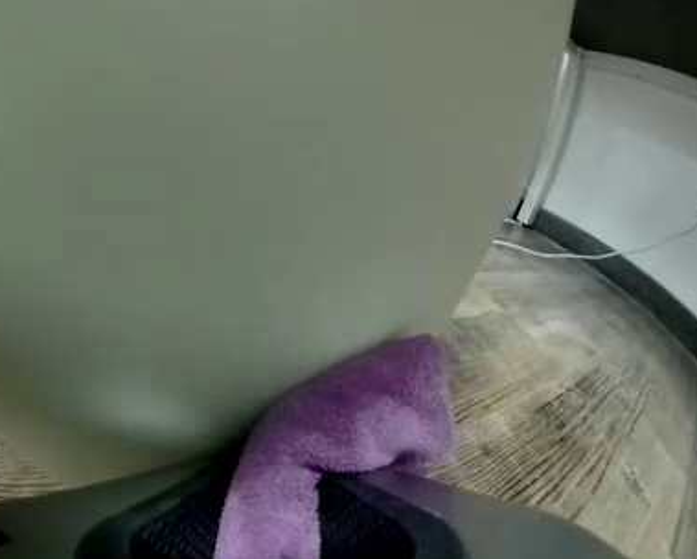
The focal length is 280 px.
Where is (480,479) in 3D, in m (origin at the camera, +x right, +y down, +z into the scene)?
(0.087, 0.115, 0.142)

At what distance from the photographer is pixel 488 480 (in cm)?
14.2

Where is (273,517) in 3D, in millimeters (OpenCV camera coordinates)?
(-20, 75, 66)

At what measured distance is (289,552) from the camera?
0.063 m

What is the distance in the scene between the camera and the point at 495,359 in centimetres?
25.3

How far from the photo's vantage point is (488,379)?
224mm

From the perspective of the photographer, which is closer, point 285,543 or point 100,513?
point 100,513

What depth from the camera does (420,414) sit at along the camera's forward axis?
3.83 inches

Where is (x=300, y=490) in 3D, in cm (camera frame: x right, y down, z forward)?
(-1.2, 6.8, 7.4)

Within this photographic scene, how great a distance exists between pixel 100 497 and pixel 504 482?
0.207 metres

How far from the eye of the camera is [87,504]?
35 millimetres

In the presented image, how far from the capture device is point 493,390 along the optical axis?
0.703 feet

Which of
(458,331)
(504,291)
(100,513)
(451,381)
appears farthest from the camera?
(504,291)

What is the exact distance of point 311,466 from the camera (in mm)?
79

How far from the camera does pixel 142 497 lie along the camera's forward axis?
47 millimetres

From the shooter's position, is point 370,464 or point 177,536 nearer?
point 177,536

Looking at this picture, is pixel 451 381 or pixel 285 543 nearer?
pixel 285 543

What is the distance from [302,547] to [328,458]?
3.3 centimetres

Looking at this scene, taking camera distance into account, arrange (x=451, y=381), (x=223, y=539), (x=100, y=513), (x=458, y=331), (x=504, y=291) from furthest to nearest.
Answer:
(x=504, y=291) → (x=458, y=331) → (x=451, y=381) → (x=223, y=539) → (x=100, y=513)

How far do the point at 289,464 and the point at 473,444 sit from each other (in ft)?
0.467

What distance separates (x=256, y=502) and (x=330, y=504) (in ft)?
0.083

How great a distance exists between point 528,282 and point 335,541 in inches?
20.90

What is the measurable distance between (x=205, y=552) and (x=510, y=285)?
49.2 cm
